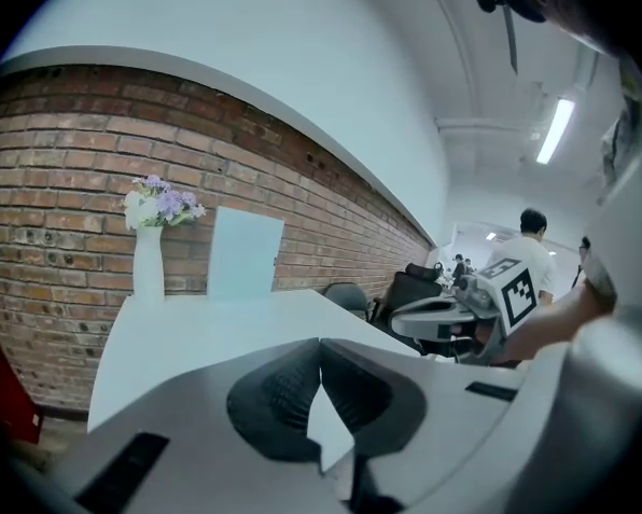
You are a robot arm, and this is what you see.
Could you estimate how far the point at x=326, y=222 is from the camera? A rough figure will do.
856 mm
dist the point at x=296, y=300 to the point at x=403, y=283? A rough figure will do.
1407 mm
Is the point at x=207, y=239 less than 1100 mm out from the lens?
Yes
